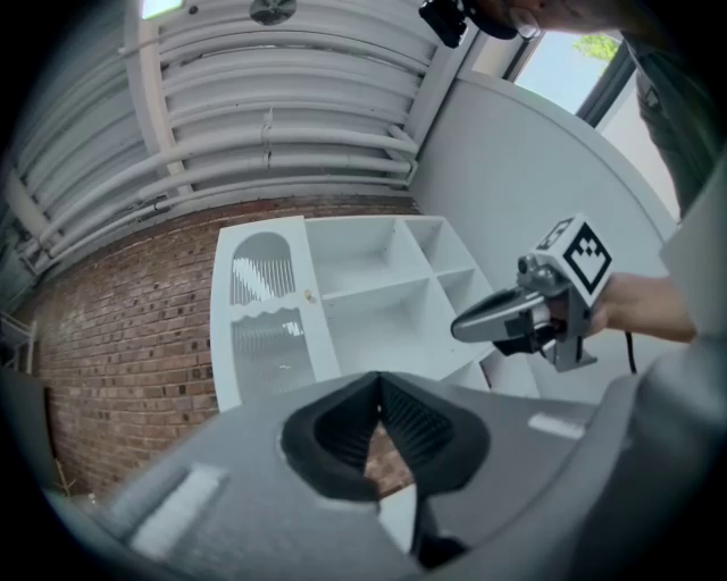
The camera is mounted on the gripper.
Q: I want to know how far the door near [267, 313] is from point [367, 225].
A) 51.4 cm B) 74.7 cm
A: A)
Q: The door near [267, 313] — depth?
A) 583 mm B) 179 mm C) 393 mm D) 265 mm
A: C)
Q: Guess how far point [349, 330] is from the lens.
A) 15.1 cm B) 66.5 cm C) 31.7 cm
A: B)
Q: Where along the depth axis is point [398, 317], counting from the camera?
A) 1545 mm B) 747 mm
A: B)
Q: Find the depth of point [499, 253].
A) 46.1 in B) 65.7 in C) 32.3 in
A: C)
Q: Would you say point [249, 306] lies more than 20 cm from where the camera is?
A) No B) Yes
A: B)
